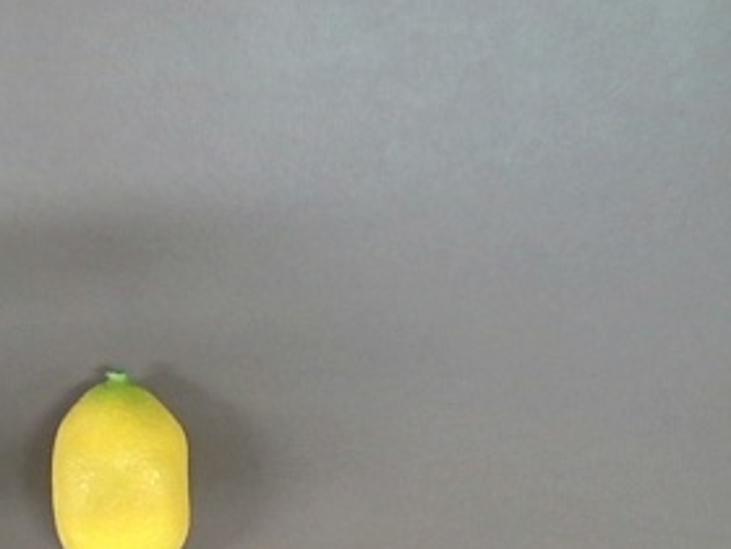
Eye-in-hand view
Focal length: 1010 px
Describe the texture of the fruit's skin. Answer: Slightly dimpled and a bit shiny
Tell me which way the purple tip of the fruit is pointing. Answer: The fruit's tip is green, not purple, and it points toward the top of the picture.
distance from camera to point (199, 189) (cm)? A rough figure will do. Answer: approximately 45 centimetres
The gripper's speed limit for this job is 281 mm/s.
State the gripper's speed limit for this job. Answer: The gripper's speed limit for this job is 281 mm/s.
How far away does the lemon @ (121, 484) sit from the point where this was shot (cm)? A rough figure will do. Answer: approximately 40 centimetres
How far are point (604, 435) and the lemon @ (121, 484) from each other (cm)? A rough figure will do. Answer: approximately 22 centimetres
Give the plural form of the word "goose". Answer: The plural of "goose" is "geese".
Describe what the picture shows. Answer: A yellow lemon with a green tip sits at the lower left of an otherwise empty grey surface.
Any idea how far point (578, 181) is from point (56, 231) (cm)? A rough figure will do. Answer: approximately 23 centimetres
